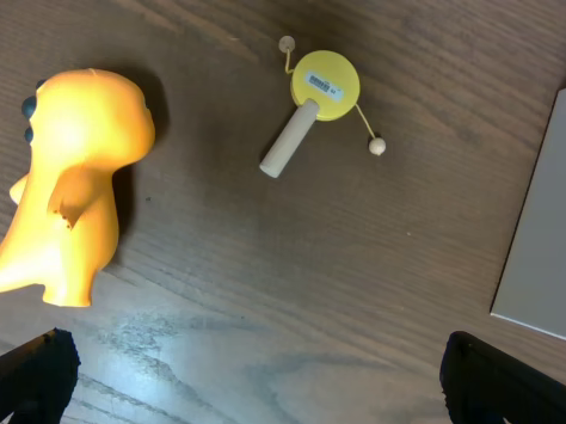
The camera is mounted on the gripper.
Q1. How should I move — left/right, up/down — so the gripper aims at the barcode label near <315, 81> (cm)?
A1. 4.4 cm to the right, 3.7 cm up

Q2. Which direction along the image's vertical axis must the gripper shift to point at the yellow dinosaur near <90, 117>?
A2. Up

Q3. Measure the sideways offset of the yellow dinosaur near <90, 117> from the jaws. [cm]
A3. 8.9 cm to the left

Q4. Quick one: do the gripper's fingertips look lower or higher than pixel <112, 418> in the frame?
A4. Higher

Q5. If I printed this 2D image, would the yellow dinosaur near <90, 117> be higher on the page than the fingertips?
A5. Yes

